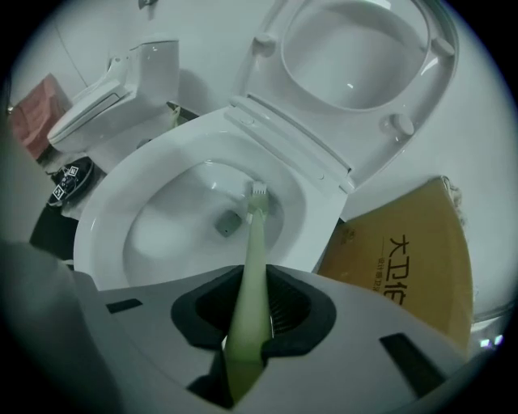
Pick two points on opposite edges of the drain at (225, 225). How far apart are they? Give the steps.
Actual span ≈ 8.9 cm
Edge pixels: (219, 233), (236, 213)
Span in the image = √((236 − 219)² + (233 − 213)²) = 26 px
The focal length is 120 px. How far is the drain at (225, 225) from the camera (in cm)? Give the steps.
Depth = focal length × actual span / span in the image = 120 × 8.9 / 26 = 41.1 cm
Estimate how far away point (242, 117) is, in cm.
23.6
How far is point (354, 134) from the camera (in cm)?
17.4
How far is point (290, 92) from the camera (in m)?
0.187
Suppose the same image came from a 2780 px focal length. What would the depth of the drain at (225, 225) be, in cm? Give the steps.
Depth = focal length × actual span / span in the image = 2780 × 8.9 / 26 = 951.6 cm
